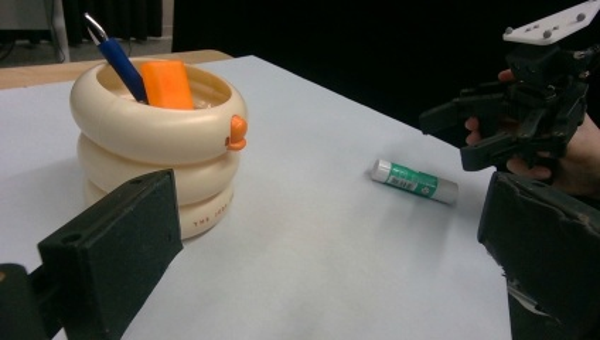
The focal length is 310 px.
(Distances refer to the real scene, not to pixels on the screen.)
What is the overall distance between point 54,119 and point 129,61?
16.1cm

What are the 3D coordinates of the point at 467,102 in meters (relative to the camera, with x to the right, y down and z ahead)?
(0.178, -0.072, 0.324)

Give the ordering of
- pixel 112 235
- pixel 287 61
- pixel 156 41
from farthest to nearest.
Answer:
1. pixel 156 41
2. pixel 287 61
3. pixel 112 235

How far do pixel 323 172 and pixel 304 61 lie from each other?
2.476 feet

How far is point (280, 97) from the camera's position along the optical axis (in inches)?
19.36

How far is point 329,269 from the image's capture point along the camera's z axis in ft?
0.764

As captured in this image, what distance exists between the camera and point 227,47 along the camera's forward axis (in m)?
1.255

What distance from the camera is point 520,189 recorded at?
0.239 ft

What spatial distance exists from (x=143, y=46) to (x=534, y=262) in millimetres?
2689

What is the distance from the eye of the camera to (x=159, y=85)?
0.190 m

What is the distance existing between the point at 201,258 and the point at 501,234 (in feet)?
0.605

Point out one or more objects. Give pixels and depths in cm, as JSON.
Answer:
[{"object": "orange block", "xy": [169, 84], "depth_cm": 19.4}, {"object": "blue pen", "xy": [118, 60], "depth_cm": 18.6}, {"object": "cup", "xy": [160, 135], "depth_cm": 15.9}]

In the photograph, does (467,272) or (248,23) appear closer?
(467,272)

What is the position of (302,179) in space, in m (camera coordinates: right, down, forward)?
(0.002, 0.009, 0.321)

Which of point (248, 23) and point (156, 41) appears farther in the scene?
point (156, 41)

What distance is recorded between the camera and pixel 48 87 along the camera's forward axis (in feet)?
1.097

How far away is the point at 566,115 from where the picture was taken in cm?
25.5

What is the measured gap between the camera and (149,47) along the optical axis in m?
2.270
